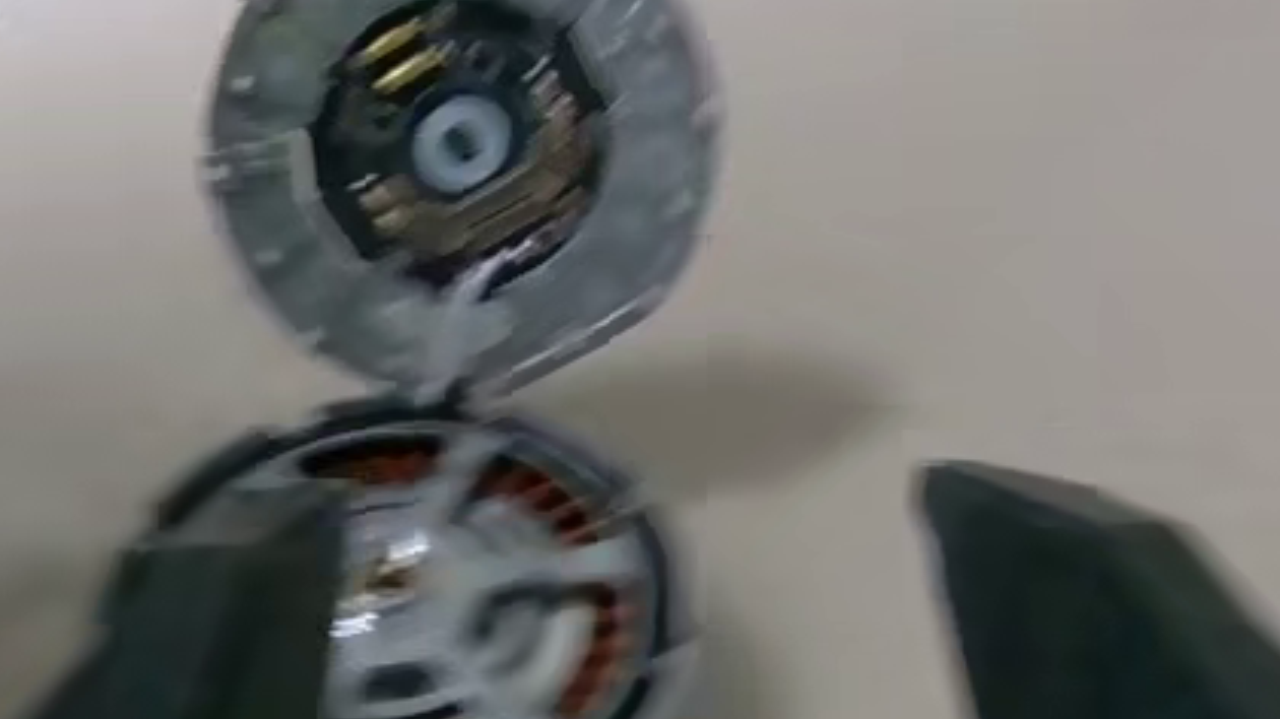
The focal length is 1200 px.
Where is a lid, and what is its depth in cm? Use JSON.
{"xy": [461, 129], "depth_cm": 21.0}
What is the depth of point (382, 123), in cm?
21.1
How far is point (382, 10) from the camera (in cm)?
20.7
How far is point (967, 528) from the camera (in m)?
0.094
